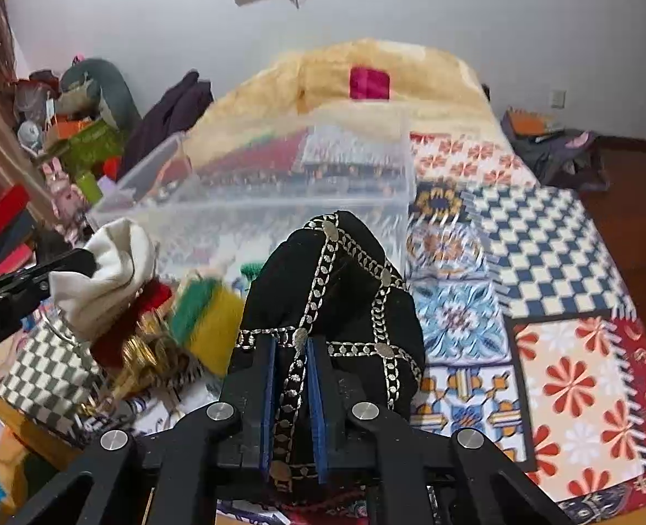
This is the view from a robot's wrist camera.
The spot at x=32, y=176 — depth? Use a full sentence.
The spot at x=32, y=176 sits 1.281 metres from the camera.
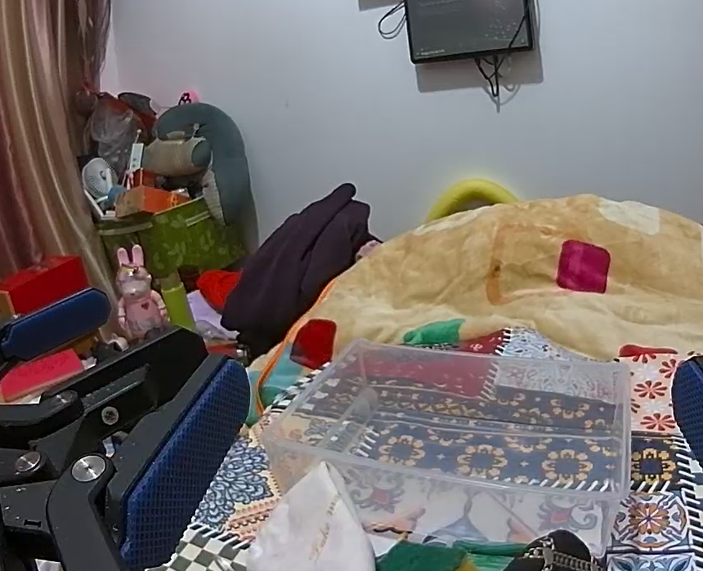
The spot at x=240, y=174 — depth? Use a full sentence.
The spot at x=240, y=174 sits 1.906 metres from the camera.
